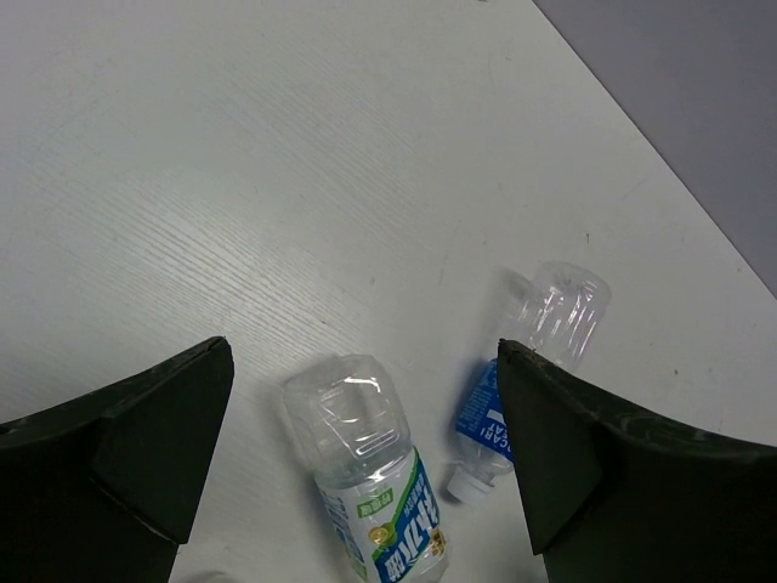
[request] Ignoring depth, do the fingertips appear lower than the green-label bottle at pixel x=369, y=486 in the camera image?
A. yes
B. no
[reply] B
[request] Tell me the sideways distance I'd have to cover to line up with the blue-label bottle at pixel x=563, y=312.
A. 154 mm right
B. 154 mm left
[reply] A
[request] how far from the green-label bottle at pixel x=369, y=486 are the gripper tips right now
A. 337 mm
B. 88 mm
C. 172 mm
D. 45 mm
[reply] C
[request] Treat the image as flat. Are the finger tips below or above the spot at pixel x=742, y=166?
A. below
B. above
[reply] A
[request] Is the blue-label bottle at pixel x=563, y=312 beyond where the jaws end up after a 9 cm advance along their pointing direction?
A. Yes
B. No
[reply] A
